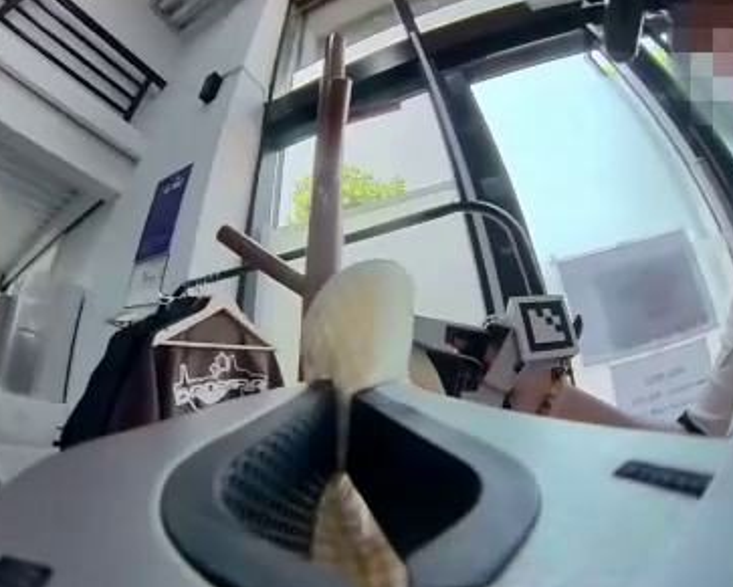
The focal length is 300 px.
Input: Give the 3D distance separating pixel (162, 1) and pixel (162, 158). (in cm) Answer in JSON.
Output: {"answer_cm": 255.4}
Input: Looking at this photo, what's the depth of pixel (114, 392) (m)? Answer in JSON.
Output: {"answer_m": 0.501}
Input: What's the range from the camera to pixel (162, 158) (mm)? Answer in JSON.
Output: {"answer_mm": 1383}
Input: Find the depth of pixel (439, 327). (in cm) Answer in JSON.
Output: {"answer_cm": 31.3}
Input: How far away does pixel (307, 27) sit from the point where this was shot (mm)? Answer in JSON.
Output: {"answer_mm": 2182}
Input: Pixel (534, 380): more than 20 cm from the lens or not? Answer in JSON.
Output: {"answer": true}
